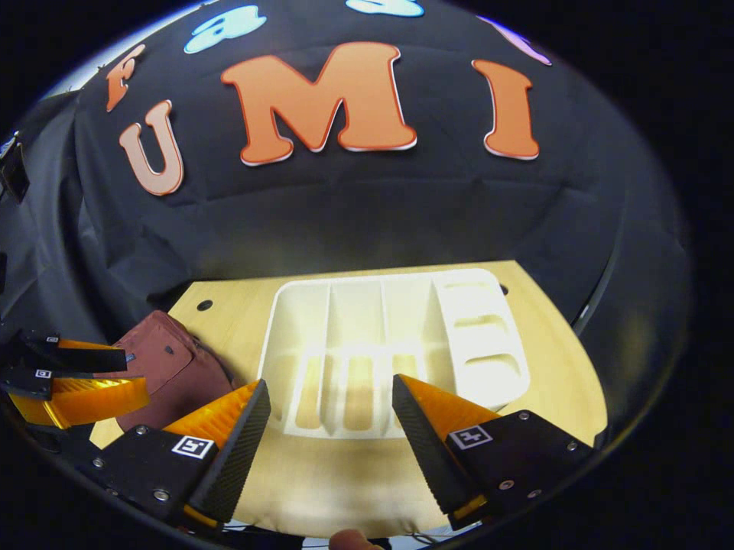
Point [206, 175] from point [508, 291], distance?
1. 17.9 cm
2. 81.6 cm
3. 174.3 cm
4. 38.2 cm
2. 81.6 cm

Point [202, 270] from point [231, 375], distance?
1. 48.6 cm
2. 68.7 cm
1. 48.6 cm

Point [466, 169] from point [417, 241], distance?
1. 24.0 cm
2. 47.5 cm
1. 24.0 cm

